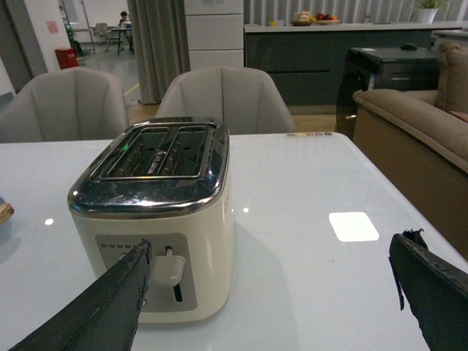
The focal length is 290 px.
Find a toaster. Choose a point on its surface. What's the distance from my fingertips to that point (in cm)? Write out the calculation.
Where the fingertips would meet: pixel (257, 244), depth ≈ 10.0 cm
Toaster: pixel (157, 212), depth ≈ 24.6 cm
Forward = object depth − fingertip depth = 24.6 − 10.0 = 14.6 cm
Right of the fingertips ≈ -7.3 cm
Down from the fingertips ≈ 0.6 cm
Total distance = √(forward² + right² + down²) = √(14.6² + (-7.3)² + 0.6²) = 16.3 cm
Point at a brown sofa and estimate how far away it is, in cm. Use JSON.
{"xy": [417, 139], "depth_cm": 118.0}
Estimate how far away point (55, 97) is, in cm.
102.9
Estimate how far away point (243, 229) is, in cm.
50.7
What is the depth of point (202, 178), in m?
0.28
